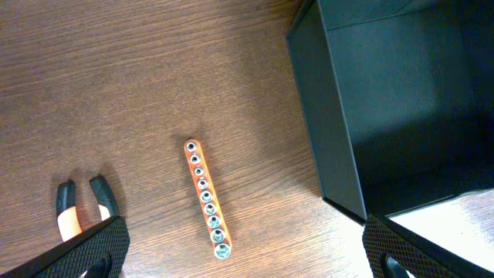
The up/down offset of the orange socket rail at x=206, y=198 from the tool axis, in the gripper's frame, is 0.087 m down.
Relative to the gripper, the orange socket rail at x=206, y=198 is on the left.
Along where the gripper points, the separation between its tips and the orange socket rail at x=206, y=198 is 0.123 m.
